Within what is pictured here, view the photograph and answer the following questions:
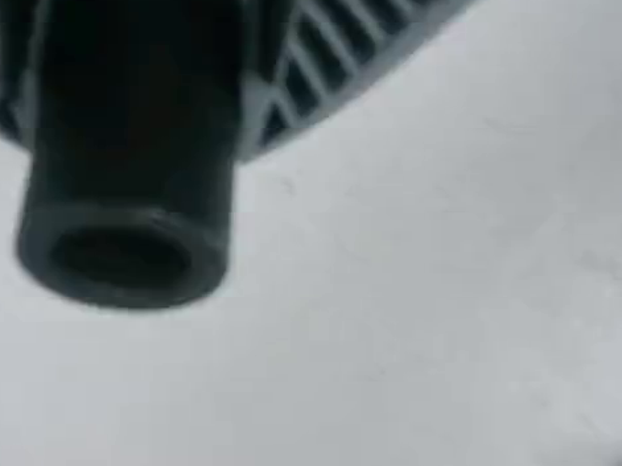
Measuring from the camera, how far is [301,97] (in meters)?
0.083

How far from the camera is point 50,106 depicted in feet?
0.256

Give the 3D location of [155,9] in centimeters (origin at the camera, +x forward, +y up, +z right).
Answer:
(8.2, 3.1, -2.1)

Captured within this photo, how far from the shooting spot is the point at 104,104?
7.6cm

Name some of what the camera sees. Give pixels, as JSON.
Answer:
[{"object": "black sleeve", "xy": [132, 163]}]

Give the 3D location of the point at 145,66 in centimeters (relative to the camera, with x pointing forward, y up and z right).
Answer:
(7.8, 2.2, -2.2)

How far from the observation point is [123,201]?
71mm

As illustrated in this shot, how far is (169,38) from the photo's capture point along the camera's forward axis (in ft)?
0.266

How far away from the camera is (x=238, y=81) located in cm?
8.7

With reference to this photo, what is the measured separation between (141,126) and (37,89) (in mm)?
19

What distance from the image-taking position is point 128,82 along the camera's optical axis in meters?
0.077

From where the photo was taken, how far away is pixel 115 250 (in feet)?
0.274
